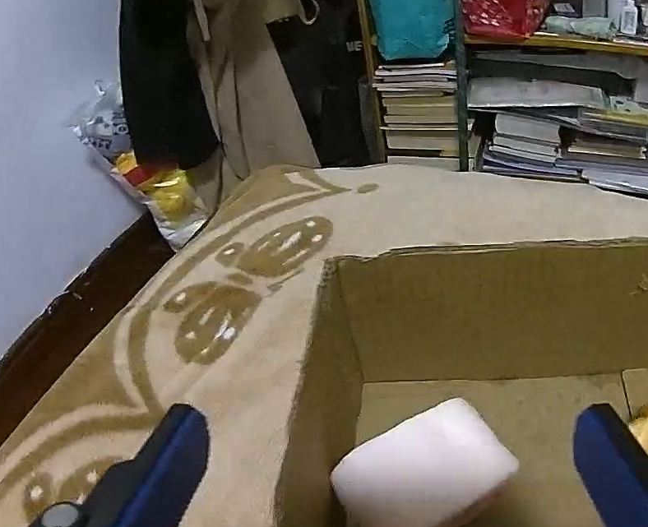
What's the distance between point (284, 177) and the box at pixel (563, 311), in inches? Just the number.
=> 16.8
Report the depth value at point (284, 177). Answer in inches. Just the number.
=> 24.2
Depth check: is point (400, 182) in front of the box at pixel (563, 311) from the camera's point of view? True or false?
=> false
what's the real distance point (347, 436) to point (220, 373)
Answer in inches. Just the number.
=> 5.0
